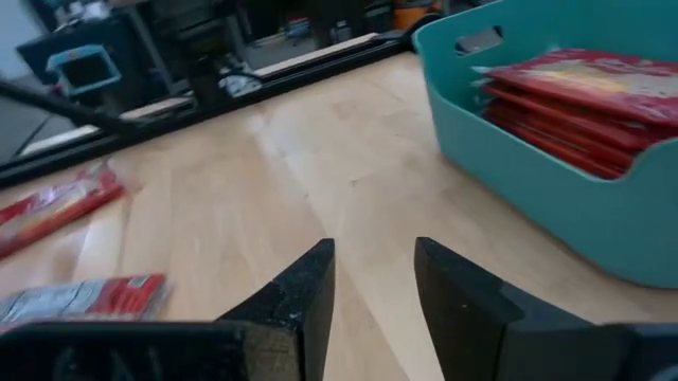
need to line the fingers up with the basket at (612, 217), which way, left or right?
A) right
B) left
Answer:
A) right
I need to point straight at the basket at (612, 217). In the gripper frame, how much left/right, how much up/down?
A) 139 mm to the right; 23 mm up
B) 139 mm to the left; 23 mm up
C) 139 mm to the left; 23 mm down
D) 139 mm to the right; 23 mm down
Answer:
D) 139 mm to the right; 23 mm down
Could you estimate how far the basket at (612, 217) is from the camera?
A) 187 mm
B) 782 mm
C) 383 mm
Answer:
A) 187 mm
